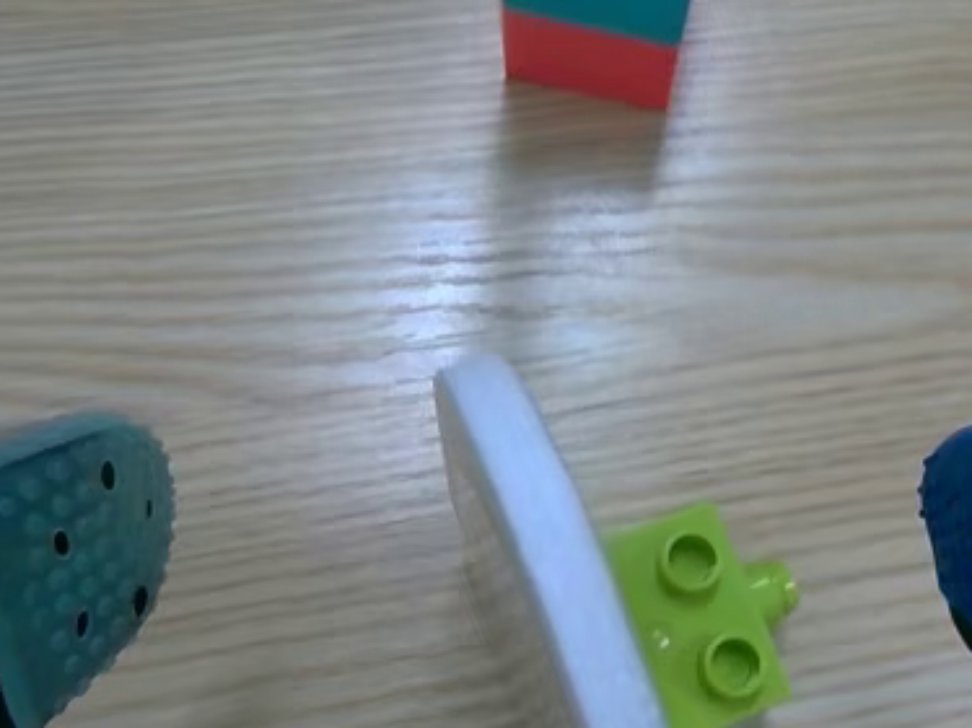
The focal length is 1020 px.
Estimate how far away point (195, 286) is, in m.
0.179
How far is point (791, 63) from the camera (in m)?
0.208
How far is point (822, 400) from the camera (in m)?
0.187
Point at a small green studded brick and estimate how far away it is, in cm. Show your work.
Position in the image: (703, 607)
Opposite edges: (678, 511), (753, 715)
Apparent size = sqrt((753 - 678)^2 + (715 - 511)^2) = 217 px
Real size: about 3.5 cm
Depth = focal length * real size / apparent size = 1020 * 3.5 / 217 = 16.5 cm
